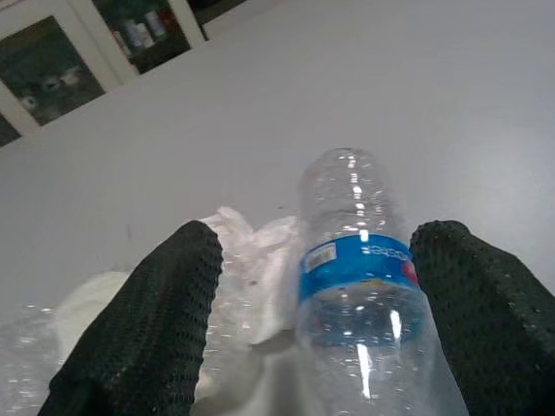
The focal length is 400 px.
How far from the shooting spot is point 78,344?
0.202 feet

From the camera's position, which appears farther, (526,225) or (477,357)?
(526,225)

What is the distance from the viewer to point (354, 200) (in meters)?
0.183

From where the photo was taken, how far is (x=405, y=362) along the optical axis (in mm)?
127

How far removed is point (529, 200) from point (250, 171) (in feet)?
0.588

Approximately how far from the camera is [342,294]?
0.139 m

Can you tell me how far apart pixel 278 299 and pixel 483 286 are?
10.9cm

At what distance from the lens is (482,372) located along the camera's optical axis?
6.9cm

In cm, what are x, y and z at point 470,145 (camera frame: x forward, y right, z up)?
(22.7, 11.4, 3.7)

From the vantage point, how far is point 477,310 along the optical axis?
7.2 centimetres

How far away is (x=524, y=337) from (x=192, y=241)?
65mm

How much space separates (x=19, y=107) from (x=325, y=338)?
4.044ft

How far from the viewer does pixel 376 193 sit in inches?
7.52

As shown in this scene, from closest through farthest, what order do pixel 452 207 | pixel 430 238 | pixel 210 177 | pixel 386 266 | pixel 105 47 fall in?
pixel 430 238 → pixel 386 266 → pixel 452 207 → pixel 210 177 → pixel 105 47

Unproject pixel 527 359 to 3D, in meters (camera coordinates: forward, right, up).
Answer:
(0.059, 0.039, -0.024)

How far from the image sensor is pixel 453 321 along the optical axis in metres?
0.081

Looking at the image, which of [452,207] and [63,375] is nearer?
[63,375]

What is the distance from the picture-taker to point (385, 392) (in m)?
0.124

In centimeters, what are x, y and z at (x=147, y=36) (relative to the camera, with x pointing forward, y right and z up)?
(120.0, -39.5, 52.5)

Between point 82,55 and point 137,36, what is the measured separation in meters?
0.171

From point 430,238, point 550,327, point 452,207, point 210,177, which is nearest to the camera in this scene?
point 550,327

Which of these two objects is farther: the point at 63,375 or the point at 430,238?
the point at 430,238

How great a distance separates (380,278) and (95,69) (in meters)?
1.219
